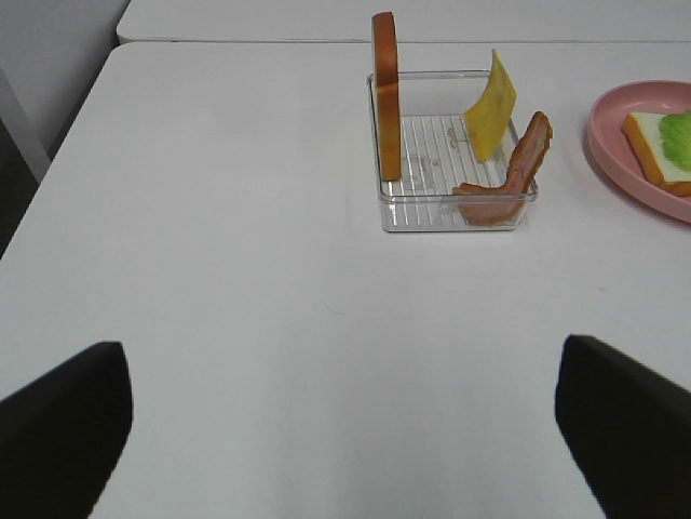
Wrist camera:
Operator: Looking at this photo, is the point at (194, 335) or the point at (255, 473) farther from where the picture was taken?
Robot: the point at (194, 335)
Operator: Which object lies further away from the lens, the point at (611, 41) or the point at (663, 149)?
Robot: the point at (611, 41)
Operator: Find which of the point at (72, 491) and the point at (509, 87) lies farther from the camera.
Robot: the point at (509, 87)
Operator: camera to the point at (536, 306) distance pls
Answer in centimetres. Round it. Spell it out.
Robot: forty-three centimetres
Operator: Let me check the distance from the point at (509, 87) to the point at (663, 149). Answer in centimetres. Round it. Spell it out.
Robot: sixteen centimetres
